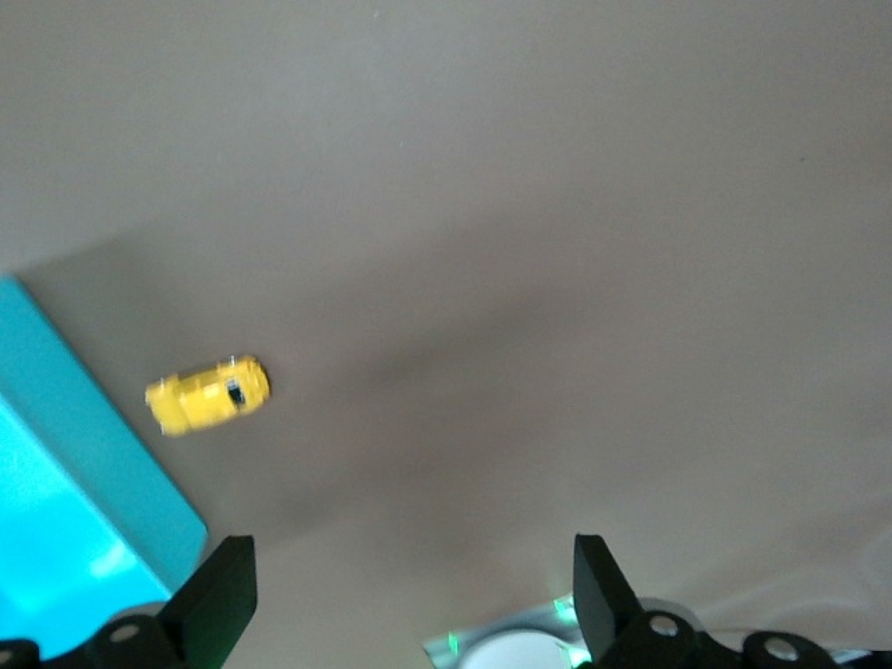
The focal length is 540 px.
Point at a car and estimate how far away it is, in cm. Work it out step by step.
Pixel: (208, 395)
Endpoints: (150, 412), (268, 379)
Size in pixels = √((268 − 150)² + (412 − 379)²) = 123 px
Physical size ≈ 10.6 cm
Depth = focal length × physical size ÷ size in pixels = 540 × 10.6 ÷ 123 = 46.5 cm
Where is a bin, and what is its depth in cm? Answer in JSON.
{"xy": [101, 449], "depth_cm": 44.8}
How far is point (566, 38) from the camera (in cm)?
41.3
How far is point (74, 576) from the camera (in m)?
0.555
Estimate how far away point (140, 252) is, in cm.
44.6
